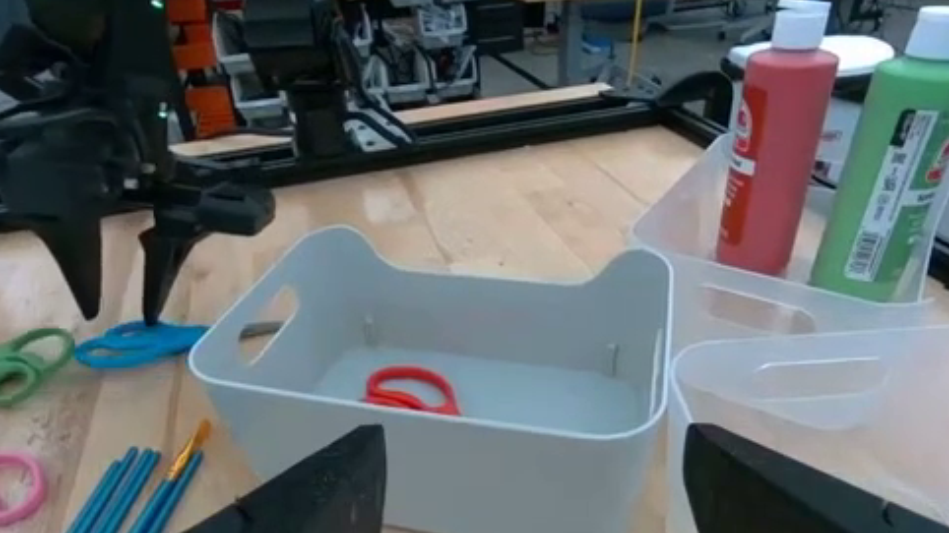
fingertip plane to the bottle at pixel (926, 87)	251 millimetres
Own-frame vertical TCP shift toward the bottle at pixel (926, 87)	up
fingertip-to-bottle at pixel (926, 87) lateral offset	right: 219 millimetres
